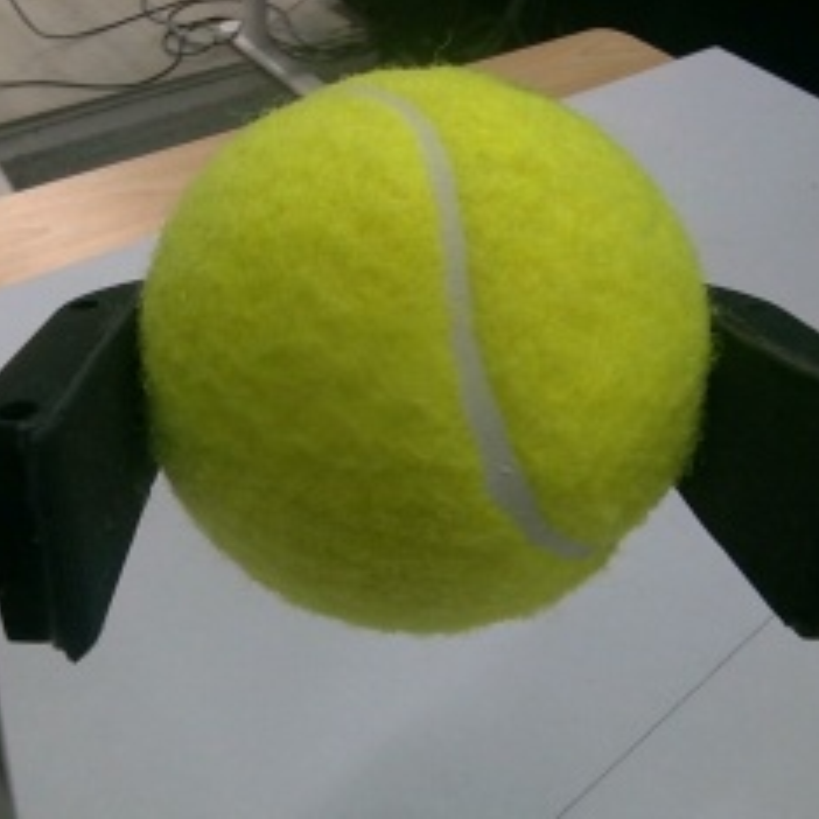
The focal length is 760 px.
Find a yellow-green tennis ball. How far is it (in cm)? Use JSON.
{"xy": [425, 323], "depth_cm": 5.8}
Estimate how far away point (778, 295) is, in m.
0.385
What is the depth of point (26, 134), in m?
1.674
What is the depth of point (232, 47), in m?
2.039
